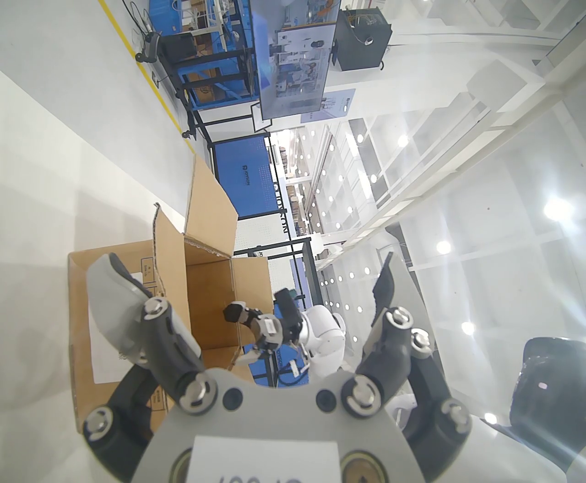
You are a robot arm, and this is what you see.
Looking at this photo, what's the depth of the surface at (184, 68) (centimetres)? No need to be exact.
Approx. 232 centimetres.
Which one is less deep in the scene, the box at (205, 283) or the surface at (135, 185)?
The surface at (135, 185).
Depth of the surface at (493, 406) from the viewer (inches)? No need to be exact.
Approx. 149 inches.
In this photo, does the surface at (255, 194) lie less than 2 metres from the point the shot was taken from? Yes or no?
No.
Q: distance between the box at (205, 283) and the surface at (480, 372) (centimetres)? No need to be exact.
Approx. 581 centimetres.
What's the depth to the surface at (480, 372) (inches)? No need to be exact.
Approx. 156 inches.
